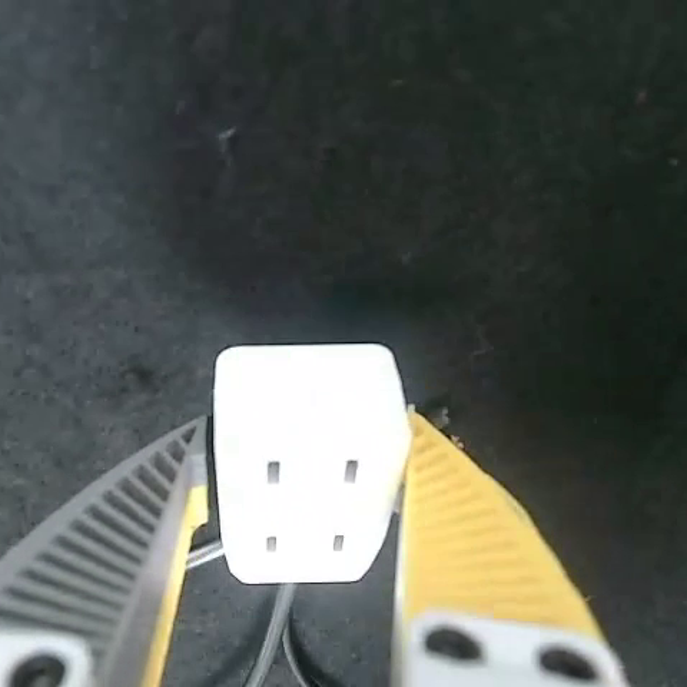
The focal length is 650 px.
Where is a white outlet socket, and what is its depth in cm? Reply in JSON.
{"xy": [307, 478], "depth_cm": 10.9}
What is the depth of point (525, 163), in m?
0.122
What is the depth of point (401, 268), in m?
0.132
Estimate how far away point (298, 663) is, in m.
0.189
